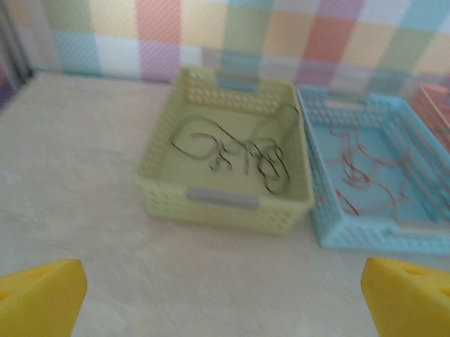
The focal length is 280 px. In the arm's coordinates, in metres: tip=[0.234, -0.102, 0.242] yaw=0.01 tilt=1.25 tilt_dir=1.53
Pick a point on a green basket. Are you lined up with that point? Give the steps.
Green basket: at (181, 189)
Spot straight below the gripper: below the image
Error right in the image ≈ -0.023 m
Error up in the image ≈ 0.158 m
Image right, in the arm's axes = (cos(yaw), sin(yaw)) = (cos(0.01), sin(0.01)) = (1.000, 0.010)
Image up, in the arm's axes = (-sin(yaw), cos(yaw)) = (-0.010, 1.000)
Move = error right × image right + error up × image up = -0.023 × (1.000, 0.010) + 0.158 × (-0.010, 1.000) = (-0.025, 0.158) m
Target = tip + move = (0.234, -0.102) + (-0.025, 0.158) = (0.209, 0.056) m
Length of the move = √((-0.025)² + 0.158²) = 0.160 m
Lined up (within 0.02 m)? 0.160 ≥ 0.02, so no
